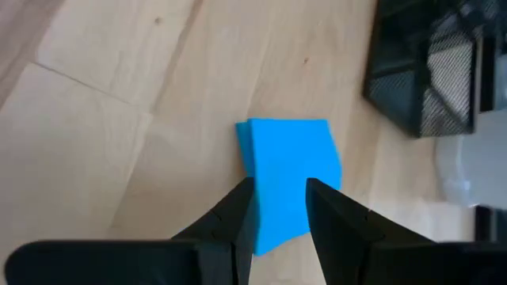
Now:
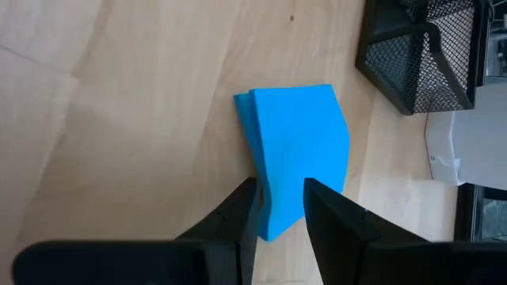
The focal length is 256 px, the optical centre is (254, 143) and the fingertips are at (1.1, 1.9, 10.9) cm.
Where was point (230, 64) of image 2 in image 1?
[257, 99]
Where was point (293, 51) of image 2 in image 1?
[307, 88]
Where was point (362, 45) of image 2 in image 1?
[367, 80]
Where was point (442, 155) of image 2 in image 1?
[452, 177]
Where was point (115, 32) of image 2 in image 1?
[179, 77]
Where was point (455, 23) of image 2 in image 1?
[455, 56]
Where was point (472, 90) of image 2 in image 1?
[472, 117]
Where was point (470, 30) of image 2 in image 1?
[469, 62]
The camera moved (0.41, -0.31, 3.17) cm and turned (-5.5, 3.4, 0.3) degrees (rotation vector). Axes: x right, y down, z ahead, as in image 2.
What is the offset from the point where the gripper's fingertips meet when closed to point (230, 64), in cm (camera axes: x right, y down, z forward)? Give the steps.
In image 1: (257, 99)
Lens distortion: small
Without the rotation = (257, 99) rotated by (5.5, -3.4, -0.3) degrees = (241, 73)
Parallax in x = 241 - 230 = 11 px
Pixels from centre = 241 - 254 = -13 px
Depth = (focal length * move right - pixels from centre * move ahead) / parallax = (256 * 0.41 - (-13) * 3.17) / 11 = (104.96 - (-41.21)) / 11 = 146.17 / 11 = 13.3 cm
Right of the camera = (x - centre x) * depth / focal length = (230 - 254) * 13.3 / 256 = -1.2 cm
Down from the camera = (y - centre y) * depth / focal length = (64 - 143) * 13.3 / 256 = -4.1 cm
From the fingertips = (right, down, depth) - fingertips = (-1.2, -4.1, 13.3) - (1.1, 1.9, 10.9) = (-2.3, -6.0, 2.4) cm
Between the fingers? no
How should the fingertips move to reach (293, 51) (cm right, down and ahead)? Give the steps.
In image 1: (307, 88)
Lens distortion: small
Without the rotation = (307, 88) rotated by (5.5, -3.4, -0.3) degrees = (292, 62)
Parallax in y = 62 - 51 = 11 px
Pixels from centre = 62 - 143 = -81 px
Depth = (focal length * move down - pixels from centre * move ahead) / parallax = (256 * (-0.31) - (-81) * 3.17) / 11 = (-79.36 - (-256.77)) / 11 = 177.41 / 11 = 16.1 cm
Right of the camera = (x - centre x) * depth / focal length = (293 - 254) * 16.1 / 256 = 2.5 cm
Down from the camera = (y - centre y) * depth / focal length = (51 - 143) * 16.1 / 256 = -5.8 cm
From the fingertips = (right, down, depth) - fingertips = (2.5, -5.8, 16.1) - (1.1, 1.9, 10.9) = (1.4, -7.7, 5.2) cm
Between the fingers? no
